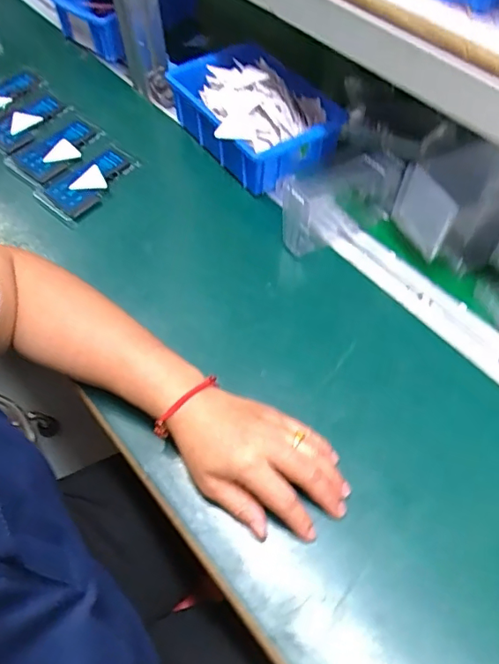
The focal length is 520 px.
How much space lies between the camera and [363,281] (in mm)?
547

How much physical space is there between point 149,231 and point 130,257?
4.9 cm

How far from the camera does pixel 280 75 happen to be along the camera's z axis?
64.8cm

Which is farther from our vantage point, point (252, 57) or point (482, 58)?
point (252, 57)

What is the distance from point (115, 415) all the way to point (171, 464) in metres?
0.07

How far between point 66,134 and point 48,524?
1.765 feet

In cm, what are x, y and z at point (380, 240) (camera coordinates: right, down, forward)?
(14.4, -10.1, 57.5)

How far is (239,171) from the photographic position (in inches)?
23.91

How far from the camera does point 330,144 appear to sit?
63.1cm

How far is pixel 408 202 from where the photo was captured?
0.54m

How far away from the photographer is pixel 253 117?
1.955ft

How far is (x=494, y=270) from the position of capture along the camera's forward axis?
1.729 ft

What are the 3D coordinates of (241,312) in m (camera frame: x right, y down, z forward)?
(-0.008, -0.020, 0.526)

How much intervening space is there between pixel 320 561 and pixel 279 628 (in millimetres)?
56

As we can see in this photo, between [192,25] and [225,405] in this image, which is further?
[192,25]

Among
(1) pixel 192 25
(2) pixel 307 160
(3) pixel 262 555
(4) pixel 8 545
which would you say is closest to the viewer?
(4) pixel 8 545

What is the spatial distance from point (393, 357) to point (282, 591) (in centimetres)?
23.0

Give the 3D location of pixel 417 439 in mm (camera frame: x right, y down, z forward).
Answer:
(144, 93, 447)

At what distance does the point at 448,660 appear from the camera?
368 mm

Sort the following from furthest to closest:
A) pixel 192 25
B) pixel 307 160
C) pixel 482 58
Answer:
pixel 192 25 > pixel 307 160 > pixel 482 58

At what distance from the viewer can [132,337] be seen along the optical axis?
45.3 centimetres

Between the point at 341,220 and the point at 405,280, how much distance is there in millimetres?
97

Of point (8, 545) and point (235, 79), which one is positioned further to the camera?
point (235, 79)
